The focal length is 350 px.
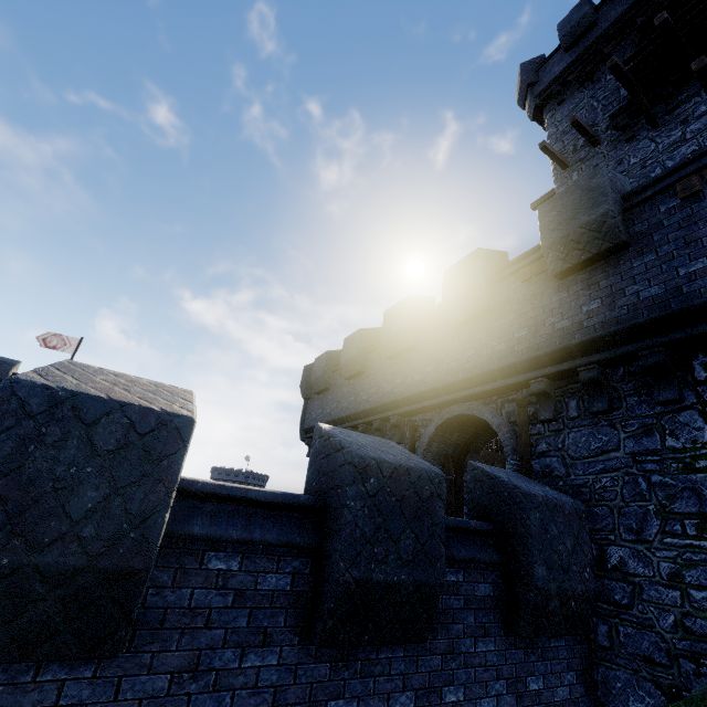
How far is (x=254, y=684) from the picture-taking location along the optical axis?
3.21 metres

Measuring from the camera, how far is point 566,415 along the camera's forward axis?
22.9ft

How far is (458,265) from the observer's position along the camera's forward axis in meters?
9.81

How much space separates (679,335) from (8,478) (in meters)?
8.05

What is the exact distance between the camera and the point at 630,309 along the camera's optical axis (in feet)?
20.0

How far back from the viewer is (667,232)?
5.96 meters

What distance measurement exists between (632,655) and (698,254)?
6.04 m

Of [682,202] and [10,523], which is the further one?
[682,202]

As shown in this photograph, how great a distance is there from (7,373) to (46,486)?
102 feet

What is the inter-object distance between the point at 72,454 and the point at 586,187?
8.99 m

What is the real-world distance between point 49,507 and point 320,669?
2939 millimetres

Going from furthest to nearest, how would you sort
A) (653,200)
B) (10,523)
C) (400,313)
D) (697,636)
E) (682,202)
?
(400,313) → (653,200) → (682,202) → (697,636) → (10,523)

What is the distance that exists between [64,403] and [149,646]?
212 cm

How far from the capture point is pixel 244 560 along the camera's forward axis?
11.4 ft

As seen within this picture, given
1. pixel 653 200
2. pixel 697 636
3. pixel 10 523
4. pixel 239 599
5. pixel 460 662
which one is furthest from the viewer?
pixel 653 200

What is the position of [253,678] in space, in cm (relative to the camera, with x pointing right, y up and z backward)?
(-91, -296, -322)

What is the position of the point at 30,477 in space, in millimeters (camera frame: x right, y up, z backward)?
(-2274, -875, -2488)

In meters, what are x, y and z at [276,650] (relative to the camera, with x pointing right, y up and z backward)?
(-0.73, -2.84, -3.38)

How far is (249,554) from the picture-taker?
3.50 meters

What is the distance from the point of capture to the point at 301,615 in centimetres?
357

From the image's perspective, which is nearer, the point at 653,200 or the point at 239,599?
the point at 239,599

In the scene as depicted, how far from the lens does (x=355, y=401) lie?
13.7 metres

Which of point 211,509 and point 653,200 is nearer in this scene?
point 211,509
